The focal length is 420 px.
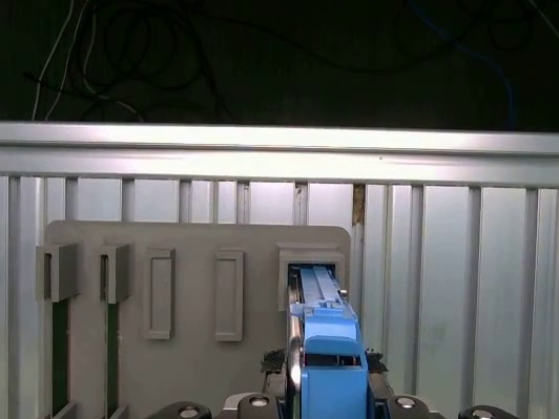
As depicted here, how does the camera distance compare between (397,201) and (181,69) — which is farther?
(181,69)

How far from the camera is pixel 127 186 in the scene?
0.945 ft

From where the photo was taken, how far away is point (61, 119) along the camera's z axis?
1131mm

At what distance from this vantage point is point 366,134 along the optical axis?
0.282 metres

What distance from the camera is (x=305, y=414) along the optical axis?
128 mm

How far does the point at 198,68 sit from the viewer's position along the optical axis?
3.644 feet

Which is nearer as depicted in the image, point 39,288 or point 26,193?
point 39,288

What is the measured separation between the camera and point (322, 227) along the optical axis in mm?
278

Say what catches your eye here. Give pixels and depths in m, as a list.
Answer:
- blue-framed disk (318, 292): 0.185 m

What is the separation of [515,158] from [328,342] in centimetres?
22.2

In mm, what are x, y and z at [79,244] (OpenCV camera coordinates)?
(-133, 23, 276)

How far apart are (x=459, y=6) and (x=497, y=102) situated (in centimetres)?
27.3

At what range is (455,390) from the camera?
28.8 cm

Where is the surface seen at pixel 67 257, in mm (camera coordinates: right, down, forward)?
(-136, 31, 267)

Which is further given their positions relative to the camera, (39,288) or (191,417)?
(39,288)

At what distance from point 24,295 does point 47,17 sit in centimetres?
111.6

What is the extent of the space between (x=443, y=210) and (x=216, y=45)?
972 mm

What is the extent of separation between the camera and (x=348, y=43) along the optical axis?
3.598 ft
